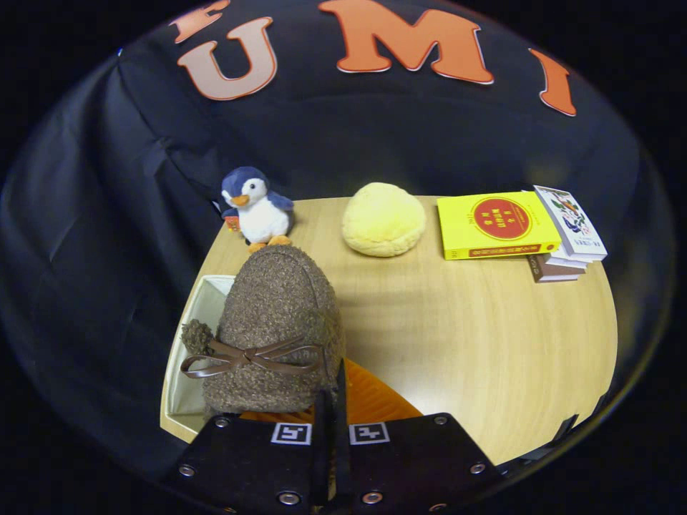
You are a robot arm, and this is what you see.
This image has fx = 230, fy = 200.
Weighing the surface at [343, 116] against the surface at [438, 300] for camera distance, the nearer is the surface at [438, 300].
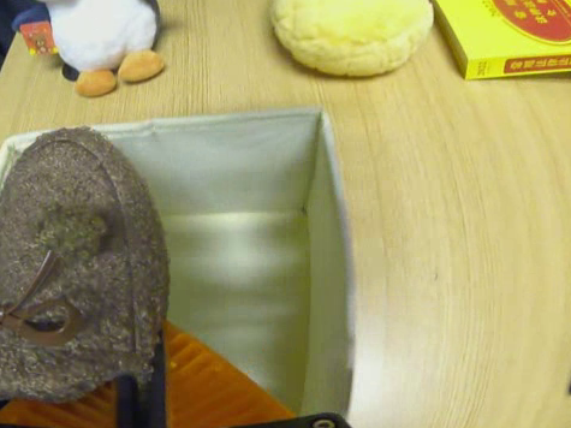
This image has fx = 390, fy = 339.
Weighing the surface at [189, 379] against the surface at [441, 267] for camera distance, the nearer is the surface at [189, 379].
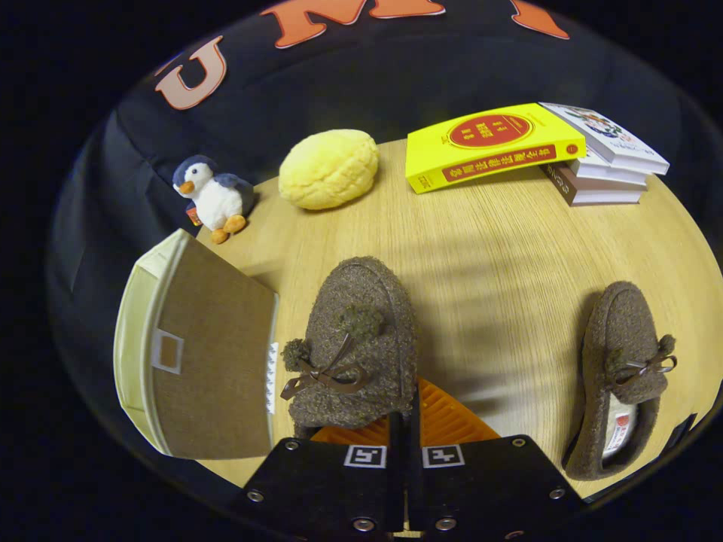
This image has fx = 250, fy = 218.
Weighing the surface at [395, 312] against the surface at [470, 199] for camera distance, the nearer is the surface at [395, 312].
